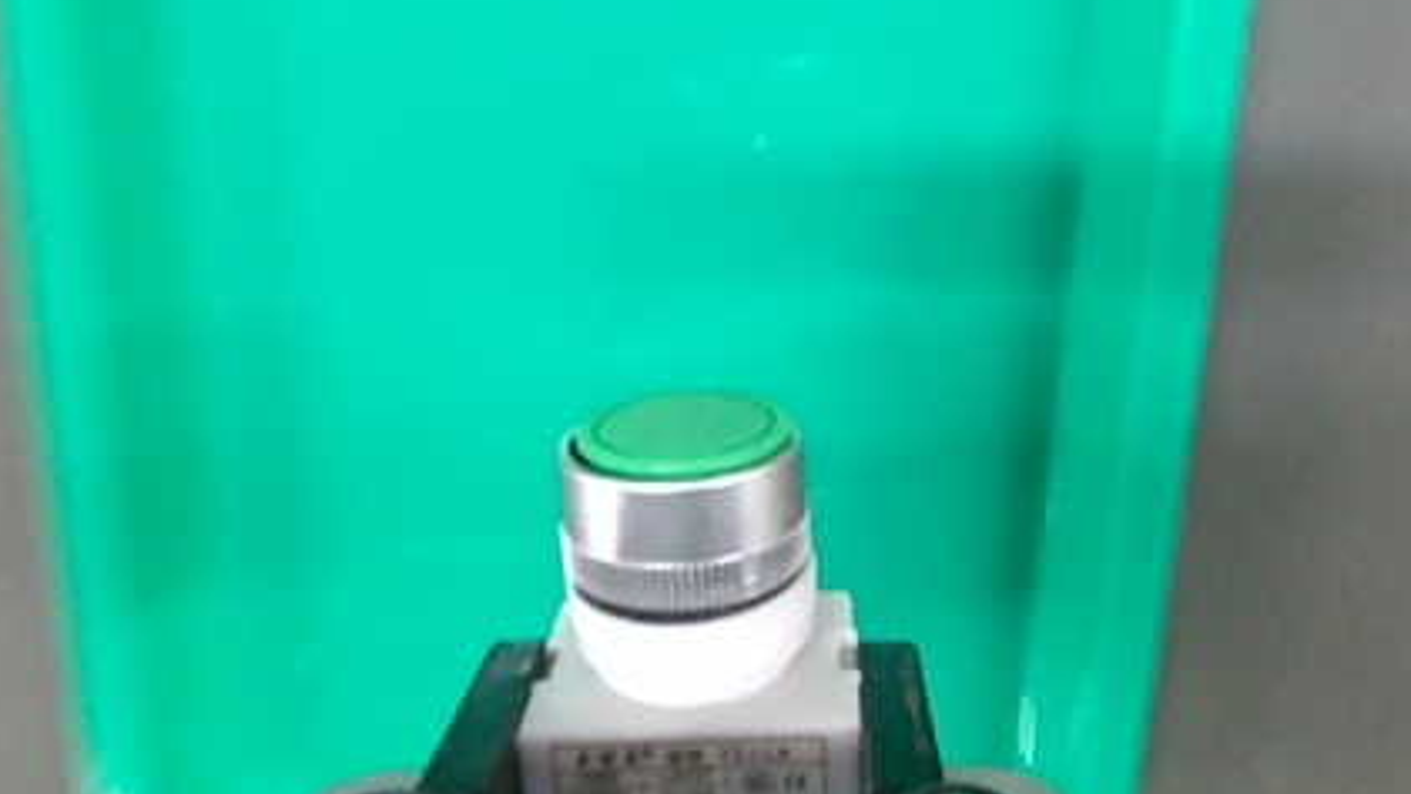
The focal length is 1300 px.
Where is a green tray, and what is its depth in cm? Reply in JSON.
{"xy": [551, 1], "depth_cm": 29.7}
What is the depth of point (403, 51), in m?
0.301
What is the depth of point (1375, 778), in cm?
34.7
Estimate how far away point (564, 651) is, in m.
0.154
